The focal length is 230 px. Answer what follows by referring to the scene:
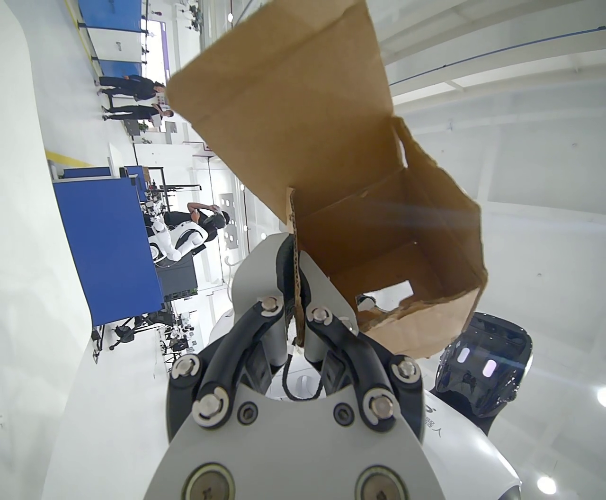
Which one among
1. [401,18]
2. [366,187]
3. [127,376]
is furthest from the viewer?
[401,18]

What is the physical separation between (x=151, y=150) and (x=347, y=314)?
6.95 meters

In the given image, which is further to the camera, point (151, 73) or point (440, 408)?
point (151, 73)

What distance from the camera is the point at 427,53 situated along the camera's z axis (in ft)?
13.13

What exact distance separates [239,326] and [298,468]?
0.04 metres

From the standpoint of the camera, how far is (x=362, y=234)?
0.16m

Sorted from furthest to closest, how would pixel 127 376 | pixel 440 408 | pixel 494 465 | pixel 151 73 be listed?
pixel 151 73 > pixel 127 376 > pixel 440 408 > pixel 494 465

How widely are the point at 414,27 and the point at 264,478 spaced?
241.46 inches

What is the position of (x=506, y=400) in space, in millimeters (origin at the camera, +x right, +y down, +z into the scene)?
(437, 300, 426)

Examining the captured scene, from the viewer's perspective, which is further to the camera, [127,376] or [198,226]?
[127,376]

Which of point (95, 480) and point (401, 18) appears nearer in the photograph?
point (95, 480)

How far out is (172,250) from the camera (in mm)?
2126

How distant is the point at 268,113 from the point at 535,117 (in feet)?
17.58

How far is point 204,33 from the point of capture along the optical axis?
503.1 cm

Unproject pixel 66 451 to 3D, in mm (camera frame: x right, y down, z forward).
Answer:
(-1569, 1345, 1340)

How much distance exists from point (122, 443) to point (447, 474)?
3.34 metres

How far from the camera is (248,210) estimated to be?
6.94 meters

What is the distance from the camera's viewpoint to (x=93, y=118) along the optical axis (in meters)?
3.35

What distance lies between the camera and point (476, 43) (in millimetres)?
3378

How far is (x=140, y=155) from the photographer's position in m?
5.34

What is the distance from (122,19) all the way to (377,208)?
5.21m

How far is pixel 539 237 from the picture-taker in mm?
3423

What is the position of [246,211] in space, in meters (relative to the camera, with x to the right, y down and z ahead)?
(-1.463, -1.342, 6.956)
